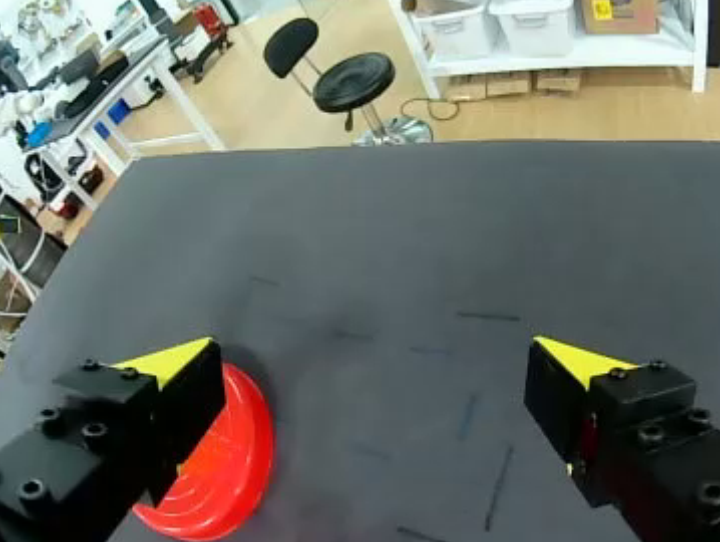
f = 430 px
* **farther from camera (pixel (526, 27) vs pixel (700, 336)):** Pixel (526, 27).
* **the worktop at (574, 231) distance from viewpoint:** 29 cm.
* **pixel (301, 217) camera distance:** 44 cm.
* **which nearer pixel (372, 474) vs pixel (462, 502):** Pixel (462, 502).
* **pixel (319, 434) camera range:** 30 cm.
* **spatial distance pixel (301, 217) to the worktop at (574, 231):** 27 cm.
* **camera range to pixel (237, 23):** 384 cm.
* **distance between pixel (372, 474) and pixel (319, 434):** 5 cm.
